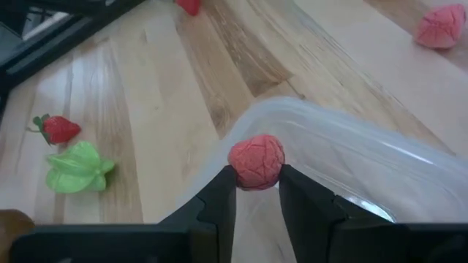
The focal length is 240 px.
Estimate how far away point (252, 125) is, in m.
0.144
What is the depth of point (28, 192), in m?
0.272
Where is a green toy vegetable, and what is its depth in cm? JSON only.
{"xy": [80, 168], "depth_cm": 20.7}
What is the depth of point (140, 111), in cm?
26.4
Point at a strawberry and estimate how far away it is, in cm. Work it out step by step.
Position in the image: (59, 130)
Edges: (54, 144), (58, 116)
Size in pixels = √((58 - 54)² + (144 - 116)²) = 28 px
Physical size ≈ 3.2 cm
Distance = focal length × physical size / size in pixels = 240 × 3.2 / 28 = 27.4 cm
